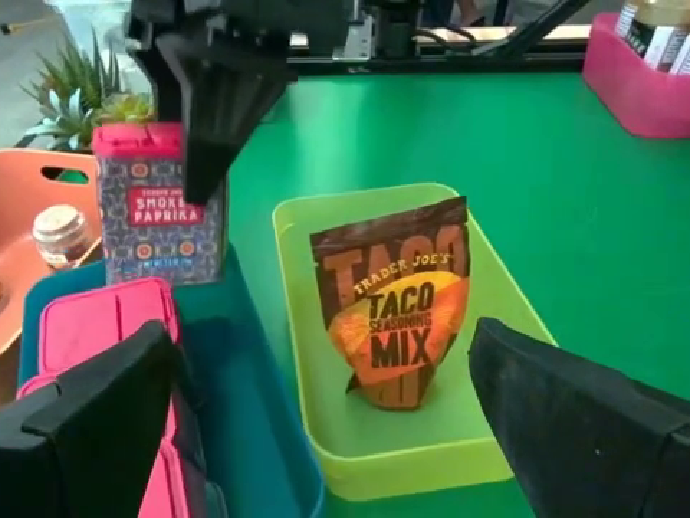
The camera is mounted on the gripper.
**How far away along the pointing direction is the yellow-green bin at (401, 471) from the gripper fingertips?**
about 6.7 cm

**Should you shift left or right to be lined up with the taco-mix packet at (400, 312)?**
right

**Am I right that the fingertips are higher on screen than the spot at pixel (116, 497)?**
yes

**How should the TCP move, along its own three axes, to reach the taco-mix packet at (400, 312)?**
5.0 cm to the right, 4.7 cm down, 11.4 cm forward

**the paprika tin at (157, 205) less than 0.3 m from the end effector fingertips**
yes

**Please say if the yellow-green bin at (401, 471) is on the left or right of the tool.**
right

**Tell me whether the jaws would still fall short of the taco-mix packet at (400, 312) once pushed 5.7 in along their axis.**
no

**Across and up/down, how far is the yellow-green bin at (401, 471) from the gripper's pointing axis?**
4.5 cm to the right, 10.2 cm down

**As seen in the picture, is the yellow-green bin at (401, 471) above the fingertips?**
no

